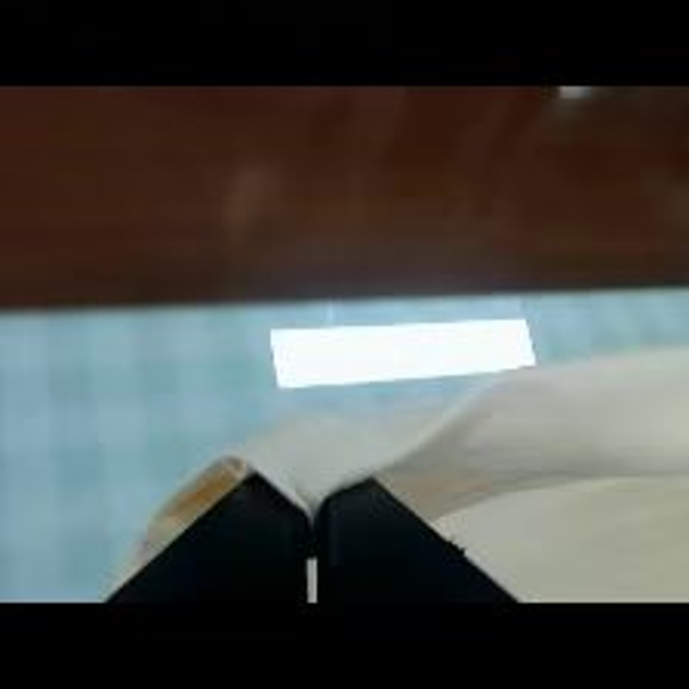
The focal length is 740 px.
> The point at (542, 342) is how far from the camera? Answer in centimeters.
78.8 centimeters
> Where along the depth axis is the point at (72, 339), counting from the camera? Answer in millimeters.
630 millimeters
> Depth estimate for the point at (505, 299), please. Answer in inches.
31.1 inches
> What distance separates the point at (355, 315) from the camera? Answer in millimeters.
728 millimeters
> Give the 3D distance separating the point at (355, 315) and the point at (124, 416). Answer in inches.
9.6 inches
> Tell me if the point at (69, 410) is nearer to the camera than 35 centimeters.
no
